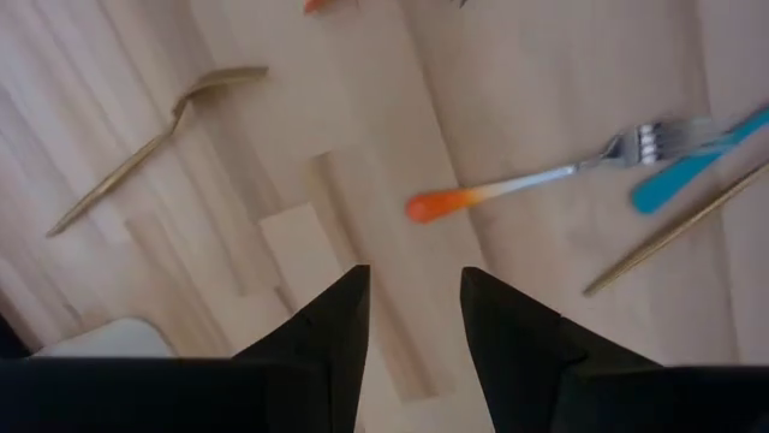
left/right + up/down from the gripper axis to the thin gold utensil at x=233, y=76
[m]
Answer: left 0.10 m; up 0.06 m
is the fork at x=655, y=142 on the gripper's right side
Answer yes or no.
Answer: yes
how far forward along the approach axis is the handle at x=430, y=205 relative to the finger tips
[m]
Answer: ~0.13 m
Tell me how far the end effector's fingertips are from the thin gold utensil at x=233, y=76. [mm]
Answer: ~186 mm
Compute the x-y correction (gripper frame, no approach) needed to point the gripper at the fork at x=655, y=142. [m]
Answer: right 0.14 m; up 0.02 m
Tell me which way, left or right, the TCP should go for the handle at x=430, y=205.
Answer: right
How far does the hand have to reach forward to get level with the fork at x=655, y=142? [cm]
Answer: ~12 cm
